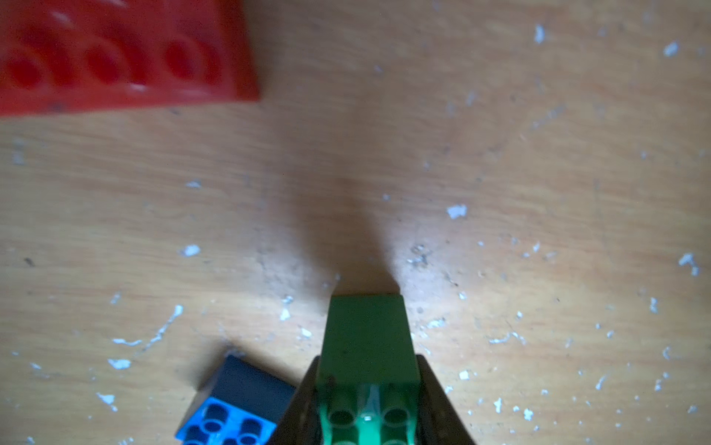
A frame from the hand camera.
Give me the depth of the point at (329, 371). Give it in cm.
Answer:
About 7.3 centimeters from the camera.
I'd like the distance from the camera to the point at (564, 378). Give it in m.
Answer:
About 0.143 meters from the camera.
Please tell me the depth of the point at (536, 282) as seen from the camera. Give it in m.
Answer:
Looks like 0.112 meters.
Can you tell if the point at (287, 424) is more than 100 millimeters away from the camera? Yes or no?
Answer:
No.
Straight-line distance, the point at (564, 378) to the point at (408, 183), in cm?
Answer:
~14.8 centimeters
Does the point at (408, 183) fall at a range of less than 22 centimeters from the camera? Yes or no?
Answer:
Yes.
